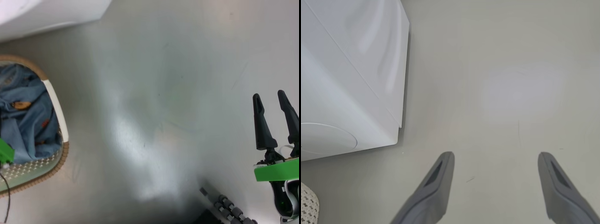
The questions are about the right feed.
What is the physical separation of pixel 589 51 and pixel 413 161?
18.79 inches

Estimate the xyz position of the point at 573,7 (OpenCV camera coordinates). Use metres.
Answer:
(0.357, -0.310, 0.585)

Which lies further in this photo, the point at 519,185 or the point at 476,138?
the point at 476,138

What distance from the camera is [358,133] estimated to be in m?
0.39

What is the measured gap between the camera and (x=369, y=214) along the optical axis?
0.39 metres

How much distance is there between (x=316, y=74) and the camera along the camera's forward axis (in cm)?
27.4

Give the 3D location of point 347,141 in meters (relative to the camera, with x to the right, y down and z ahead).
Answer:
(-0.178, 0.053, 0.406)

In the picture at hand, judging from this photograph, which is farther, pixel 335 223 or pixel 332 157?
pixel 332 157

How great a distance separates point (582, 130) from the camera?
1.222 ft

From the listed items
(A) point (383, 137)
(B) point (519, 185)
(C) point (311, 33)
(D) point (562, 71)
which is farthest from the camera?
(D) point (562, 71)

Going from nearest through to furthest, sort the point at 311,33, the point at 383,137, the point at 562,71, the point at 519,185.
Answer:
1. the point at 311,33
2. the point at 519,185
3. the point at 383,137
4. the point at 562,71

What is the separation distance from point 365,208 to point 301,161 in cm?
16.7

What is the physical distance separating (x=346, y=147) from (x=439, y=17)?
475 millimetres

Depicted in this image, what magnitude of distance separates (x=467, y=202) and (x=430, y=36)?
0.47m

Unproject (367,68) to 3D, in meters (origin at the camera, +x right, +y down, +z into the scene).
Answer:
(-0.131, -0.070, 0.374)

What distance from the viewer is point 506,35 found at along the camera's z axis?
575 millimetres

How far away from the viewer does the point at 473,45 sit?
1.912 ft

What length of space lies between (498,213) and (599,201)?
164 millimetres

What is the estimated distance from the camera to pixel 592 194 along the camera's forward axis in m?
0.31

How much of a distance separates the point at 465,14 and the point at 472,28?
0.08 meters

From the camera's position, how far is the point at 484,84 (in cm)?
49.6

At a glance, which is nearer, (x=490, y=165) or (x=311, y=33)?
(x=311, y=33)

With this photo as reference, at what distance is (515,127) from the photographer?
0.41m
